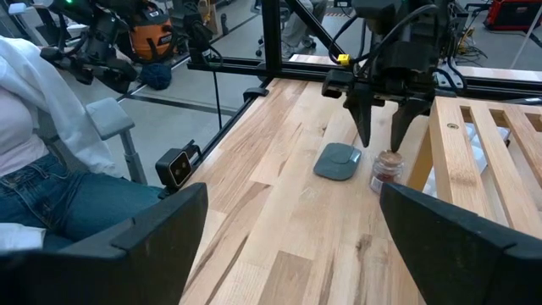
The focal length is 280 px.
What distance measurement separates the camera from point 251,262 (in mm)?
339

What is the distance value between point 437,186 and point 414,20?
241 millimetres

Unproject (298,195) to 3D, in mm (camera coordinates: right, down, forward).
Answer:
(44, 66, 416)

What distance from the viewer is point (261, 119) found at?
0.60 m

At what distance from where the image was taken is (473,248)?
0.214 feet

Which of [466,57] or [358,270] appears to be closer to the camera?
[358,270]

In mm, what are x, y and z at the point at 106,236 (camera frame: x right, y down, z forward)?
(-39, 20, 64)

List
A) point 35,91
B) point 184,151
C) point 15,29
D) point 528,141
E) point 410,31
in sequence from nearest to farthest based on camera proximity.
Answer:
point 528,141, point 410,31, point 184,151, point 35,91, point 15,29

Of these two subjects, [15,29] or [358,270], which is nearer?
[358,270]

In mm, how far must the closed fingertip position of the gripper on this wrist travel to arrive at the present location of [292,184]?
328

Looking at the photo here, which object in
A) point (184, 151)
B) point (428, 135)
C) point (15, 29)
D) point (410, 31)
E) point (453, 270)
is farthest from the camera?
point (15, 29)

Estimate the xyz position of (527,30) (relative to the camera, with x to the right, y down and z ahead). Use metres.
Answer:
(3.092, -1.446, 3.279)

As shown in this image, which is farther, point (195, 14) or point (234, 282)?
point (195, 14)

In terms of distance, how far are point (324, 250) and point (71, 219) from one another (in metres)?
0.72

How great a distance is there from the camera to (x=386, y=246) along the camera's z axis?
13.35 inches

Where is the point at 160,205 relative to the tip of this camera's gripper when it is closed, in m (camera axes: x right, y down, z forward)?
(-0.044, -0.002, -0.026)

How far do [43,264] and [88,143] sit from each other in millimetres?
992

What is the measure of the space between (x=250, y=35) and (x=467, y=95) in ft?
11.64

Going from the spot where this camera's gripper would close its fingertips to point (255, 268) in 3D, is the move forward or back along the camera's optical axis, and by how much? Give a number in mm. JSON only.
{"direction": "forward", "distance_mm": 222}

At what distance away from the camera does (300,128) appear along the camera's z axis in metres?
0.56

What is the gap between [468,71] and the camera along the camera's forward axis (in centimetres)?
71.4

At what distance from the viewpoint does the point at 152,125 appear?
2.30 meters

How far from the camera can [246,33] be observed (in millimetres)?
3844

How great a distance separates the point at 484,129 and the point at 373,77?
176 mm

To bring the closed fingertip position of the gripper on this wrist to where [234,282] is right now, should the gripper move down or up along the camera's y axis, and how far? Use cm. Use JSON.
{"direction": "down", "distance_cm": 13.5}

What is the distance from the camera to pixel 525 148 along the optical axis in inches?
8.28

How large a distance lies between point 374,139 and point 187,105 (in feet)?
7.49
